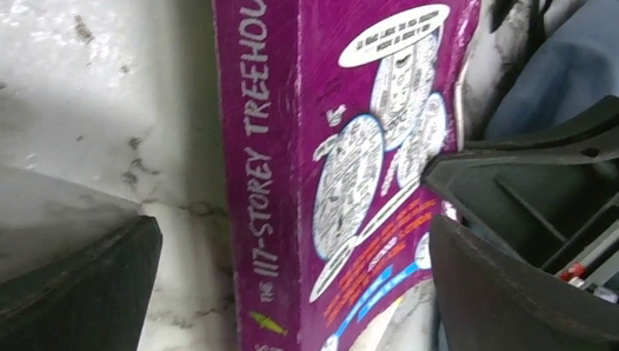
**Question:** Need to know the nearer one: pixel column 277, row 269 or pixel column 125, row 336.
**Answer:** pixel column 125, row 336

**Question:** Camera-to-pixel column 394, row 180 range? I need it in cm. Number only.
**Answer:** 20.8

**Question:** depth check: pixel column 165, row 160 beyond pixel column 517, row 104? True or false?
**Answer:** false

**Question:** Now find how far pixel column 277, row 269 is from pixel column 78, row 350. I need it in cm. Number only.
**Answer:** 7.0

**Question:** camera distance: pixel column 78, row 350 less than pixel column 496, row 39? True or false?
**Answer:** true

